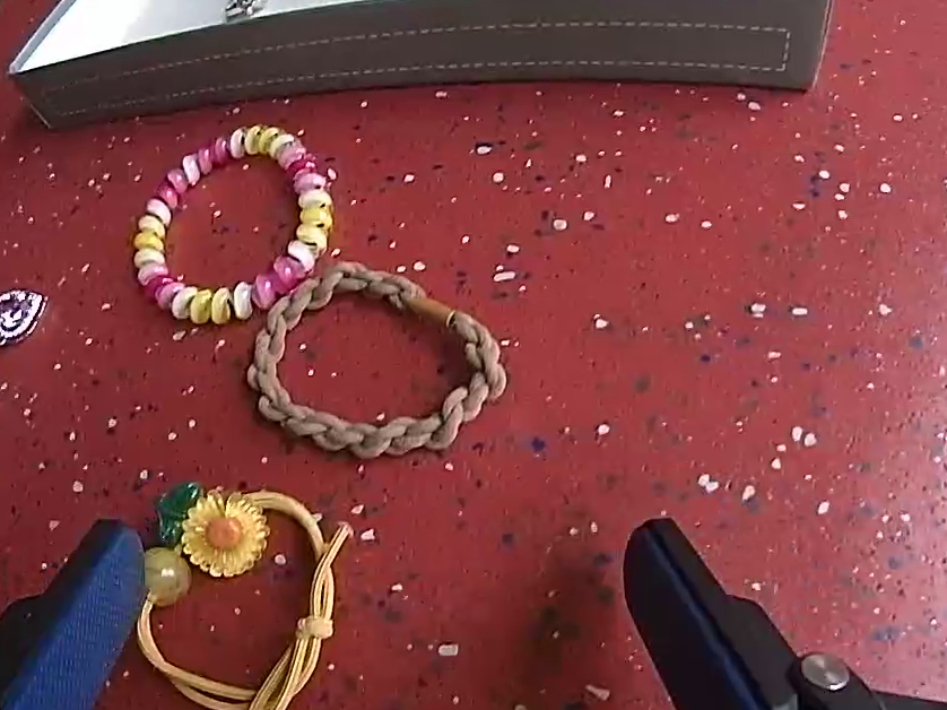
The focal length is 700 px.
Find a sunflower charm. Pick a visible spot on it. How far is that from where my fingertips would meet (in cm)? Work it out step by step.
Where the fingertips would meet: pixel (385, 536), depth ≈ 12.9 cm
Sunflower charm: pixel (226, 529), depth ≈ 14.6 cm
Ahead = object depth − fingertip depth = 14.6 − 12.9 = 1.7 cm
Right of the fingertips ≈ -3.4 cm
Down from the fingertips ≈ 0.4 cm
Straight-line distance = √(ahead² + right² + down²) = √(1.7² + (-3.4)² + 0.4²) = 3.8 cm
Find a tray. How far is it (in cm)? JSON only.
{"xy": [320, 24], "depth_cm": 19.1}
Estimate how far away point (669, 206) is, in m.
0.163
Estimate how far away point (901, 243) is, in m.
0.138
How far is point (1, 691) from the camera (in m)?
0.068
